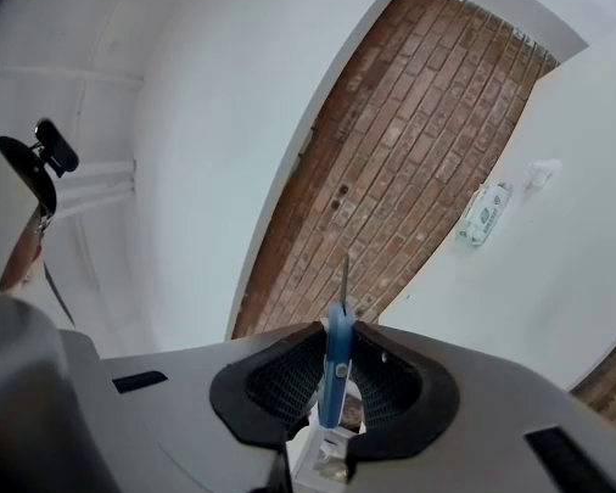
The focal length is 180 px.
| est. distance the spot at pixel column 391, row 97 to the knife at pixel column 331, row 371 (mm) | 780 |
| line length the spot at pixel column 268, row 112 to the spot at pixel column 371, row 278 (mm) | 776 |
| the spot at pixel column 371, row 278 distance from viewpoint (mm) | 751 |
